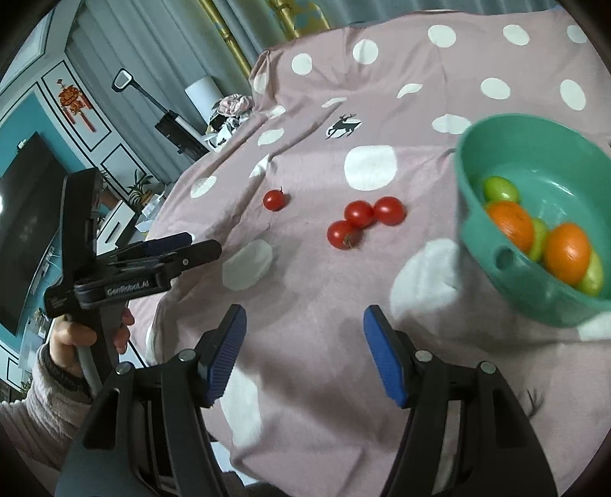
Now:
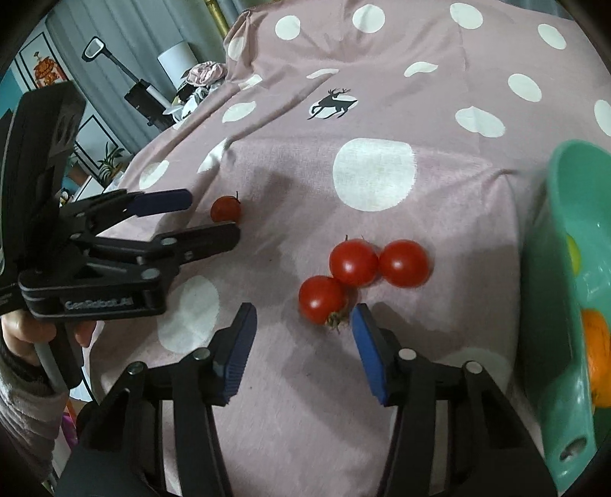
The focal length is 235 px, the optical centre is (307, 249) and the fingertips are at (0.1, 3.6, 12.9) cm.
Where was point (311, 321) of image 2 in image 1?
[334, 245]
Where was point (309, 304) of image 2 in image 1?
[333, 234]
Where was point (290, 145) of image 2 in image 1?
[315, 156]
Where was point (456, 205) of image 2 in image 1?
[421, 176]
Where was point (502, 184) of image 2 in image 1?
[451, 159]
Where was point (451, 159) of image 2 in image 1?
[418, 150]
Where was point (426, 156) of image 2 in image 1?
[402, 151]
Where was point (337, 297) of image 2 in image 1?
[349, 228]
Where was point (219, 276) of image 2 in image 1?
[272, 237]
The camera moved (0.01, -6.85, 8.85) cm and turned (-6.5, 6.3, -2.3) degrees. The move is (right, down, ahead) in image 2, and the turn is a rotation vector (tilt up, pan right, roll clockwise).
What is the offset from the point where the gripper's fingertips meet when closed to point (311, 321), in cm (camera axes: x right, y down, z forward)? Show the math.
Match in image 1: (334, 245)
Lens distortion: small
With the camera's turn undone = (334, 245) rotated by (6.5, -6.3, 2.3) degrees = (309, 219)
Parallax in y = 219 − 321 = -102 px
Pixels from centre = 219 − 249 = -30 px
Depth = (focal length × move down − pixels from centre × move ahead) ÷ parallax = (235 × (-6.85) − (-30) × 8.85) ÷ (-102) = (-1609.75 − (-265.5)) ÷ (-102) = -1344.25 ÷ (-102) = 13.2 cm
Right of the camera = (x − centre x) × depth ÷ focal length = (311 − 307) × 13.2 ÷ 235 = 0.2 cm
Down from the camera = (y − centre y) × depth ÷ focal length = (321 − 249) × 13.2 ÷ 235 = 4.0 cm
From the fingertips = (right, down, depth) − fingertips = (0.2, 4.0, 13.2) − (0.1, 3.6, 12.9) = (0.1, 0.4, 0.3) cm
Between the fingers? yes
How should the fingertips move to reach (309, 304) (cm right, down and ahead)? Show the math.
Match in image 1: (333, 234)
Lens distortion: small
With the camera's turn undone = (333, 234) rotated by (6.5, -6.3, 2.3) degrees = (308, 208)
Parallax in y = 208 − 304 = -96 px
Pixels from centre = 208 − 249 = -41 px
Depth = (focal length × move down − pixels from centre × move ahead) ÷ parallax = (235 × (-6.85) − (-41) × 8.85) ÷ (-96) = (-1609.75 − (-362.85)) ÷ (-96) = -1246.9 ÷ (-96) = 13.0 cm
Right of the camera = (x − centre x) × depth ÷ focal length = (309 − 307) × 13.0 ÷ 235 = 0.1 cm
Down from the camera = (y − centre y) × depth ÷ focal length = (304 − 249) × 13.0 ÷ 235 = 3.0 cm
From the fingertips = (right, down, depth) − fingertips = (0.1, 3.0, 13.0) − (0.1, 3.6, 12.9) = (0.0, -0.6, 0.1) cm
Between the fingers? yes
